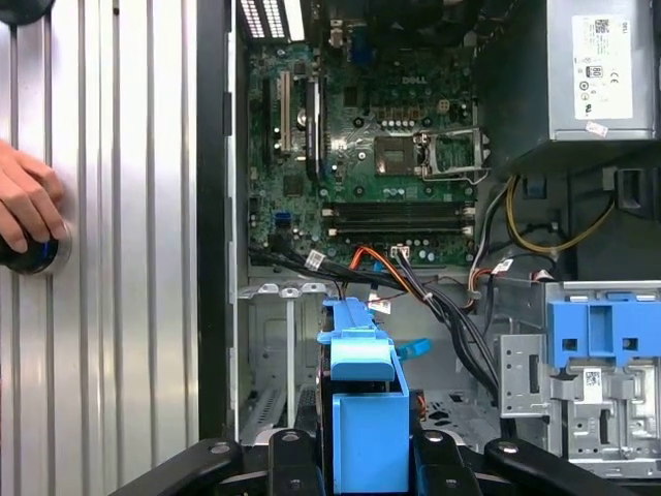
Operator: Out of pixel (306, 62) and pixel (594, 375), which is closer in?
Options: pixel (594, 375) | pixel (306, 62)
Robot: pixel (594, 375)
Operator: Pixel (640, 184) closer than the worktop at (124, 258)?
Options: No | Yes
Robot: Yes
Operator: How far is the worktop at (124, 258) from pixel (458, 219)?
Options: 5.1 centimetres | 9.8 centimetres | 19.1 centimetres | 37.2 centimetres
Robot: 37.2 centimetres
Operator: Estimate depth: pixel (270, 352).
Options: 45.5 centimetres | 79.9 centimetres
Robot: 45.5 centimetres
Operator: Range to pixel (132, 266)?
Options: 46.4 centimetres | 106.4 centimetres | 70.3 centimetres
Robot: 46.4 centimetres
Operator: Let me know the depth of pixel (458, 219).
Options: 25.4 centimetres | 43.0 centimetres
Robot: 43.0 centimetres
